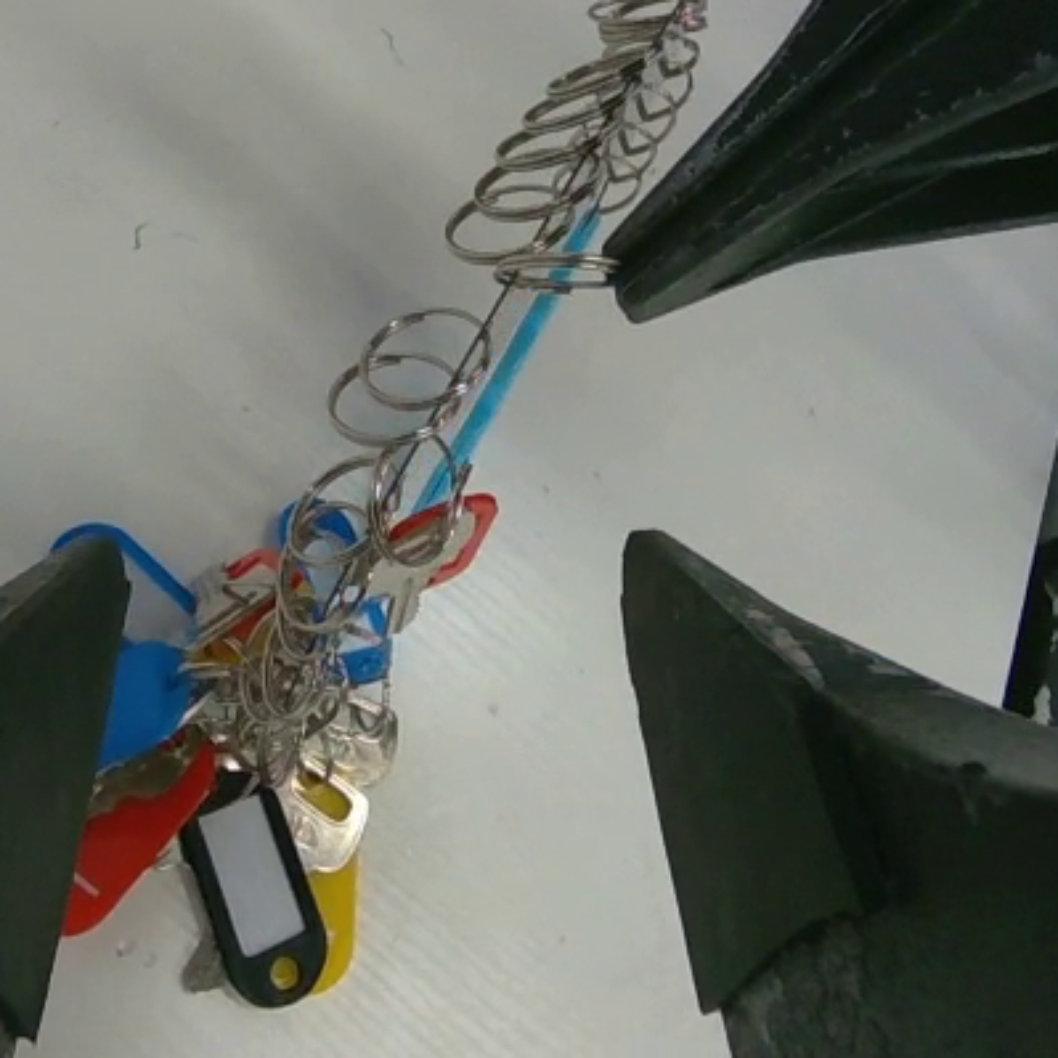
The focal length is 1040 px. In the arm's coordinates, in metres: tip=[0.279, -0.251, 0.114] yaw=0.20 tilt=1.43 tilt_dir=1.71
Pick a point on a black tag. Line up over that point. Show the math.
Black tag: pixel (253, 897)
Where the gripper would land: (250, 674)
Error right in the picture ≈ 0.013 m
Error up in the picture ≈ -0.035 m
Picture right, in the arm's axes = (cos(yaw), sin(yaw)) = (cos(0.20), sin(0.20)) = (0.980, 0.199)
Picture up, in the arm's axes = (-sin(yaw), cos(yaw)) = (-0.199, 0.980)
Move = error right × picture right + error up × picture up = 0.013 × (0.980, 0.199) + (-0.035) × (-0.199, 0.980) = (0.020, -0.032) m
New position = tip + move = (0.279, -0.251) + (0.020, -0.032) = (0.299, -0.283) m
Length of the move = √(0.020² + (-0.032)²) = 0.038 m
Lined up already (within 0.02 m)? 0.038 ≥ 0.02, so no
